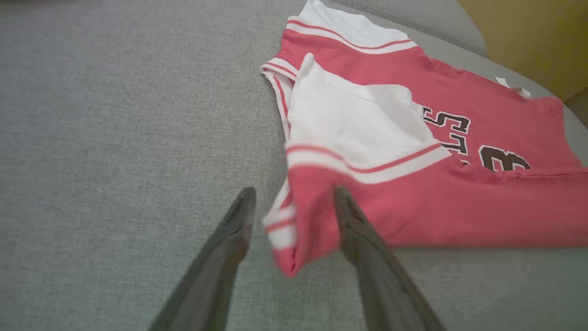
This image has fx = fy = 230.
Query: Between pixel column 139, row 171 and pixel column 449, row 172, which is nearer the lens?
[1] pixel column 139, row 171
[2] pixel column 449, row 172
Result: [1]
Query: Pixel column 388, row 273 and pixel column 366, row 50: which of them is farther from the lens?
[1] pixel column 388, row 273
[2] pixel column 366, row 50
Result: [2]
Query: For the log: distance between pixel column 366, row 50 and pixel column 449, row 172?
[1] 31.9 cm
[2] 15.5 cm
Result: [2]
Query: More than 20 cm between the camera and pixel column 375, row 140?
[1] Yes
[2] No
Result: [2]
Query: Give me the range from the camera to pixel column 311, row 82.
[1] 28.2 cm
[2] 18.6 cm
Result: [2]
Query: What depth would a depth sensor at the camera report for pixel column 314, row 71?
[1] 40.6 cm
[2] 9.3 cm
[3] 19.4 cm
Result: [3]
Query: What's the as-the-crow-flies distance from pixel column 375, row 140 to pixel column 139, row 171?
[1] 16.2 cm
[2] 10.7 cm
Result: [1]
